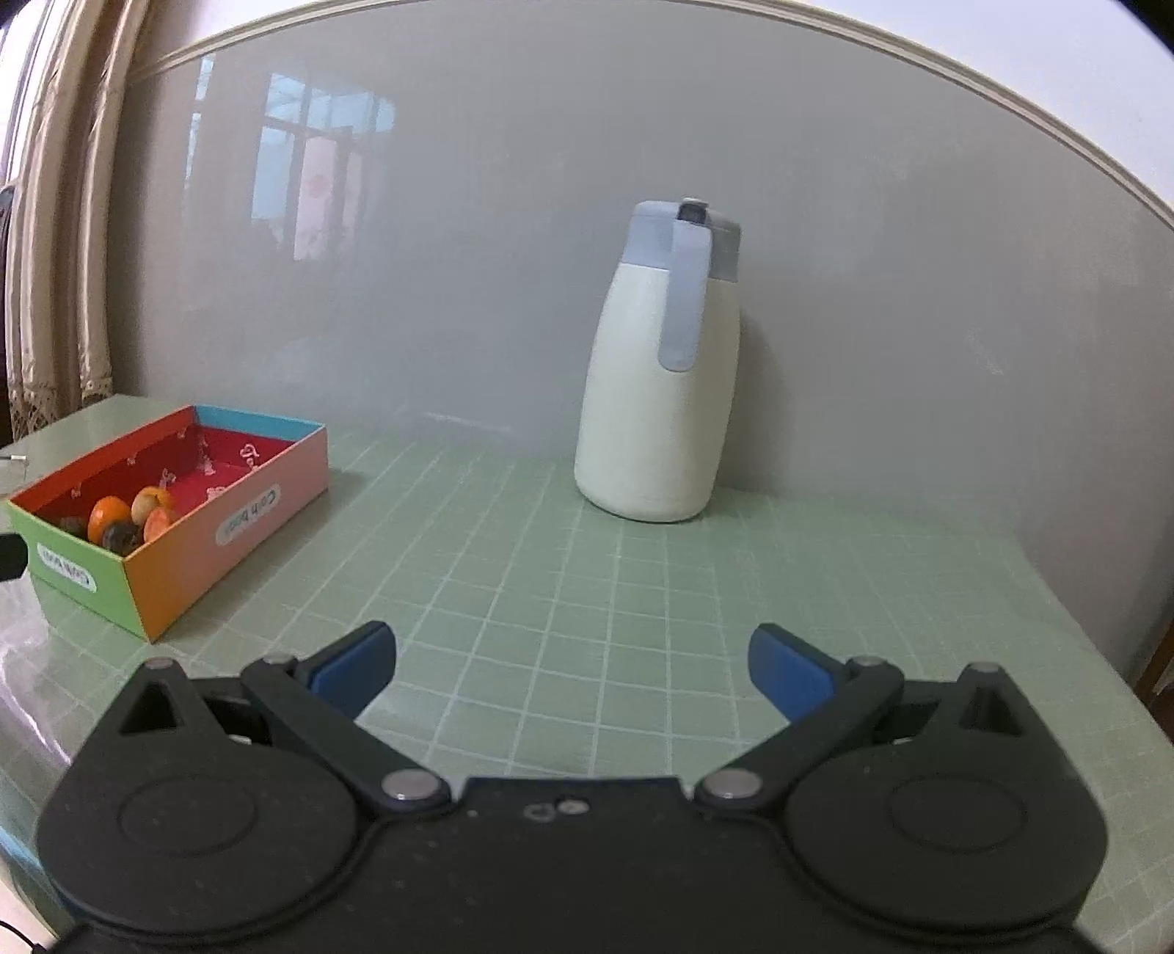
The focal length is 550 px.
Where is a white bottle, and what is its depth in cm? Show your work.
Position in the image: (658, 398)
Edges: (593, 348), (735, 371)
Size in pixels = √((735 − 593)² + (371 − 348)²) = 144 px
Physical size ≈ 11.8 cm
Distance = focal length × physical size / size in pixels = 550 × 11.8 / 144 = 45.1 cm
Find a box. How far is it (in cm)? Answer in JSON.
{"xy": [226, 505], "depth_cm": 29.9}
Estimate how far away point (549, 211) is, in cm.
49.3
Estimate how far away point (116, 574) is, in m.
0.215
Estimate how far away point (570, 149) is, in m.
0.465
